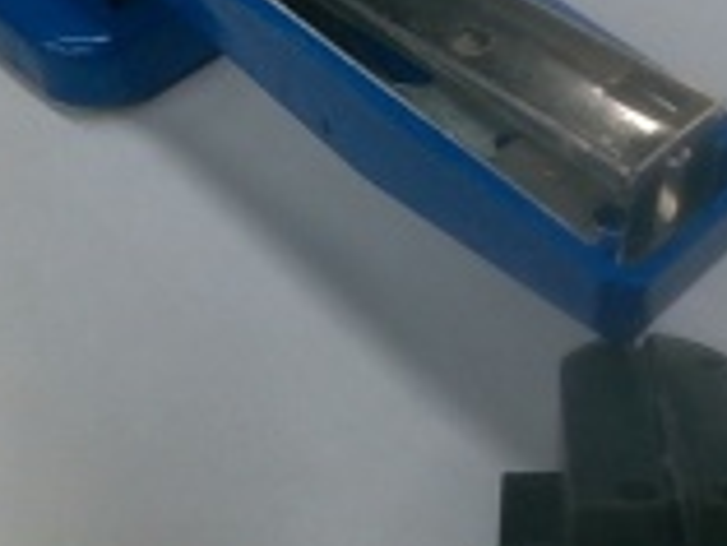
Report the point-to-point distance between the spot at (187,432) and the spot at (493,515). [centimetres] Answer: 3.8 cm.
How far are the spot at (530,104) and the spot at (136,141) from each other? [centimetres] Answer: 7.0 cm.
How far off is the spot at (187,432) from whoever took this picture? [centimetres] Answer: 12.3 cm.
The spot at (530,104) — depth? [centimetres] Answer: 9.7 cm.
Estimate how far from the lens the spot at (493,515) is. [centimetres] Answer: 11.4 cm.
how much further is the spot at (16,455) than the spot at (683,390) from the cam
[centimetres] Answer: 3.6 cm.
